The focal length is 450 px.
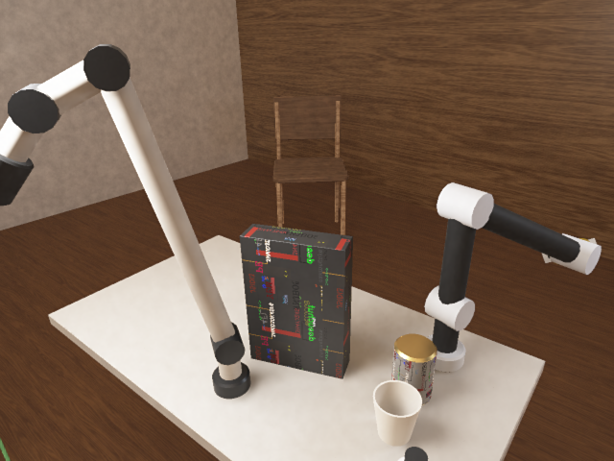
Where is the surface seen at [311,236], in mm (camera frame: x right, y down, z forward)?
(8, 11, 794)

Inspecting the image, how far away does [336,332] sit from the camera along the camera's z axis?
82.3 centimetres

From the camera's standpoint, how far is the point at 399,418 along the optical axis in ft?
2.25

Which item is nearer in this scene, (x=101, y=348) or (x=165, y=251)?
(x=101, y=348)

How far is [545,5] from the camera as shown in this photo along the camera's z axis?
2.39 metres

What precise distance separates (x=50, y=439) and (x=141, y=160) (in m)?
1.39

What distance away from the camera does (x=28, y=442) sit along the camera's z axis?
1526 millimetres

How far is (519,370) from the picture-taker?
88.0 cm

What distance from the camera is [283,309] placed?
841 mm

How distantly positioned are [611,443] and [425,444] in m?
1.16

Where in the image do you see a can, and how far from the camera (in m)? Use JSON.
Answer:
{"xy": [415, 363], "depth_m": 0.756}

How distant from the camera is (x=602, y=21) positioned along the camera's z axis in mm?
2245

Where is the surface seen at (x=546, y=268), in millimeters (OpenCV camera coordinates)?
(1336, 211, 2495)

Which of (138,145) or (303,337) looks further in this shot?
(303,337)

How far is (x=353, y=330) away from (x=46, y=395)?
1.38m

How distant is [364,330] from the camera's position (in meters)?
1.00

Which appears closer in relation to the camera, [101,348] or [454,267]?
[454,267]

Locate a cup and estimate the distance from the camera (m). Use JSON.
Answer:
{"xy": [398, 404], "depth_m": 0.764}

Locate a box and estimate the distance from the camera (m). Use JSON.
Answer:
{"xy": [298, 298], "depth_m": 0.818}

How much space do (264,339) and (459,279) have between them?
390 millimetres
